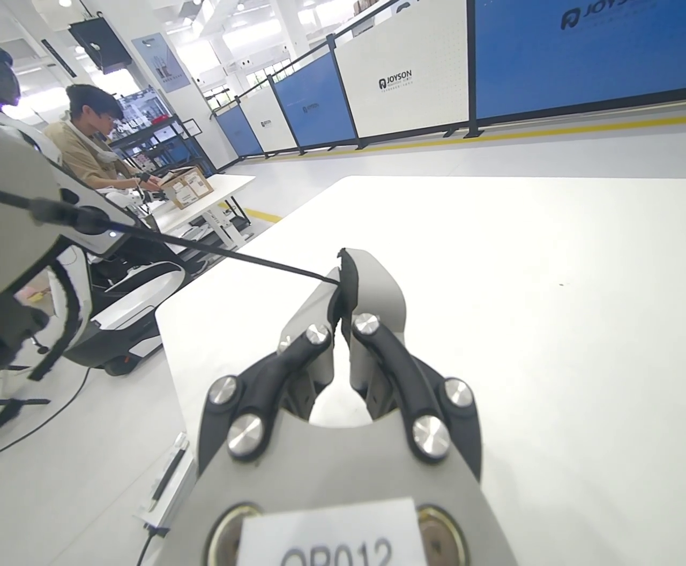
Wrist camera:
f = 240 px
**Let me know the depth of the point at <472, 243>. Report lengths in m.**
Around 0.335 metres.

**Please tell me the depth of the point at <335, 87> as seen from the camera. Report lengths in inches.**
98.1 inches from the camera.

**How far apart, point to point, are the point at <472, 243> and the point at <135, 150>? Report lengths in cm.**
The distance is about 396.1 centimetres.

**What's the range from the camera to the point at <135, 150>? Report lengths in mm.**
The depth is 2832 millimetres.

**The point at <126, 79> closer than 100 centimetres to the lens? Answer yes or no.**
no

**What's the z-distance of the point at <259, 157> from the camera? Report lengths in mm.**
Roughly 4131 millimetres from the viewpoint.

